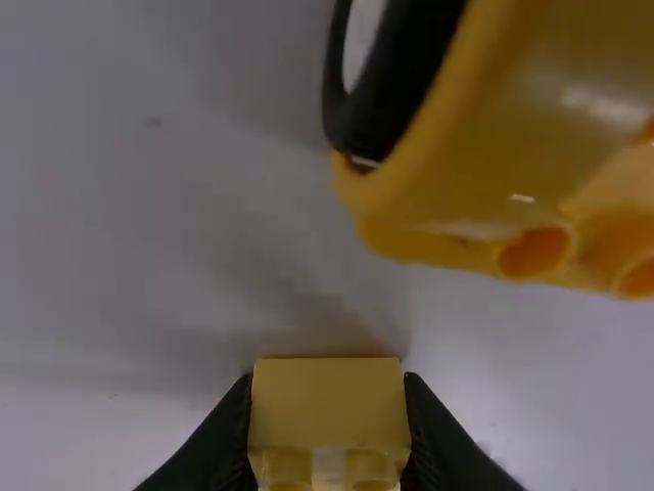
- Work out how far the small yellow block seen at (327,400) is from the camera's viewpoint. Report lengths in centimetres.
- Maybe 8.0 centimetres.
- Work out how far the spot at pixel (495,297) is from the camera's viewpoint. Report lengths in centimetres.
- Maybe 8.1 centimetres.
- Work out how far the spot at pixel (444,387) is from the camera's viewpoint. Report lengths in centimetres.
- Maybe 10.5 centimetres.
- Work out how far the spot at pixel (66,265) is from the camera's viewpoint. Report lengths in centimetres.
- Maybe 6.5 centimetres.
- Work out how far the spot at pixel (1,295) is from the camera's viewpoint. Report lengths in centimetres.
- Maybe 6.9 centimetres.
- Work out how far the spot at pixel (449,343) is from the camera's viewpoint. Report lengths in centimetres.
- Maybe 9.1 centimetres.
